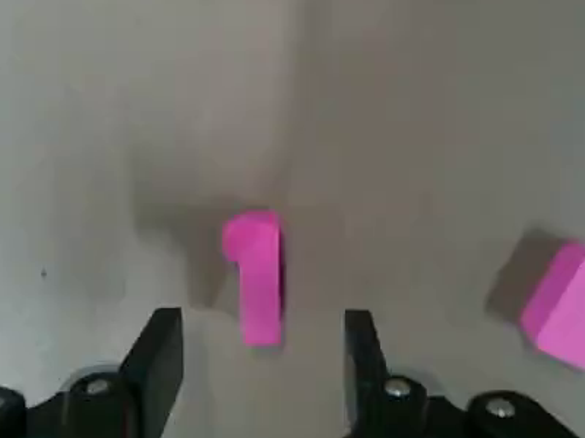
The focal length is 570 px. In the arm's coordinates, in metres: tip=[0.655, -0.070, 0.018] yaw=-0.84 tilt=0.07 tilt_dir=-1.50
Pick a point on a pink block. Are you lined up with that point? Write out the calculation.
Pink block: pixel (582, 301)
Spot straight below the gripper: (265, 321)
Offset right in the image ≈ 0.093 m
Offset up in the image ≈ 0.005 m
Image right, in the arm's axes = (cos(yaw), sin(yaw)) = (cos(-0.84), sin(-0.84)) = (0.667, -0.745)
Image up, in the arm's axes = (-sin(yaw), cos(yaw)) = (0.745, 0.667)
Move = offset right · image right + offset up · image up = 0.093 · (0.667, -0.745) + 0.005 · (0.745, 0.667) = (0.066, -0.066) m
New position = tip + move = (0.655, -0.070) + (0.066, -0.066) = (0.721, -0.136) m
Length of the move = √(0.066² + (-0.066)²) = 0.093 m
Lined up (within 0.02 m)? 0.093 ≥ 0.02, so no
